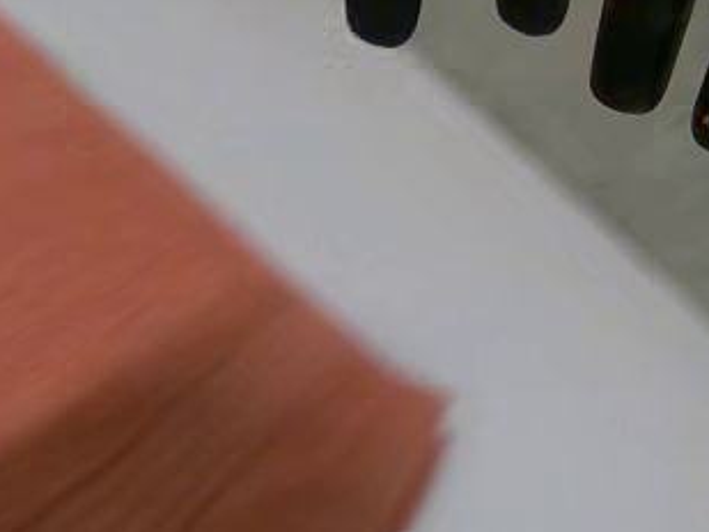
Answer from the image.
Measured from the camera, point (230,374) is 33.2 cm away.
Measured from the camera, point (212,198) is 39.7 cm away.
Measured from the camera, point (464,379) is 41.6 cm away.
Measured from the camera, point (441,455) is 37.0 cm away.
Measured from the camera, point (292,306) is 38.0 cm away.
